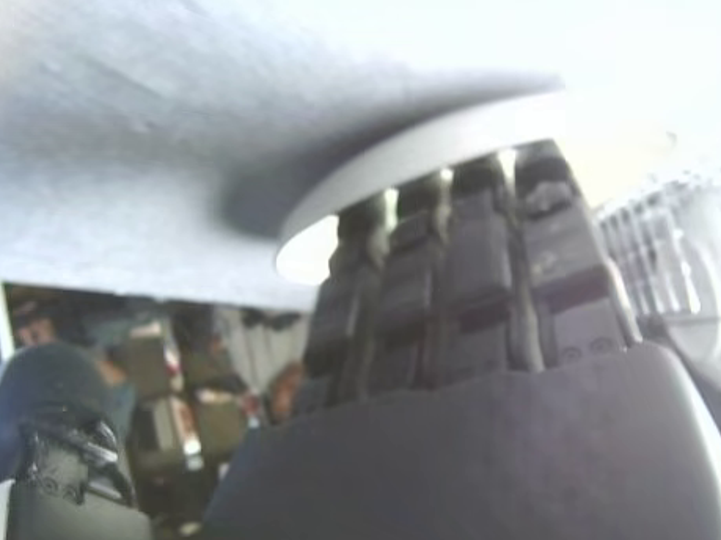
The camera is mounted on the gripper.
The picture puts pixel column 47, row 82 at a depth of 12 cm.
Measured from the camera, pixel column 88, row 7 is 10 cm away.
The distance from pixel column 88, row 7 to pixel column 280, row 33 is 5 cm.
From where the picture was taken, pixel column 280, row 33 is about 13 cm away.
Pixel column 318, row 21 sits 13 cm from the camera.
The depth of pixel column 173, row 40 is 12 cm.
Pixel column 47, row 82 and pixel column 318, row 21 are 7 cm apart.
